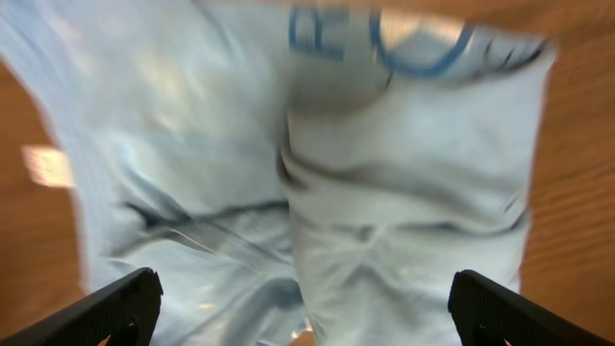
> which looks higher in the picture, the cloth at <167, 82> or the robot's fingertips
the cloth at <167, 82>
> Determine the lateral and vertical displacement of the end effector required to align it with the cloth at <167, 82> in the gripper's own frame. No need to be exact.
8 cm left, then 4 cm up
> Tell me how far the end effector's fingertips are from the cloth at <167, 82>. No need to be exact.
roughly 14 cm
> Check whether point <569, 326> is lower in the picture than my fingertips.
yes
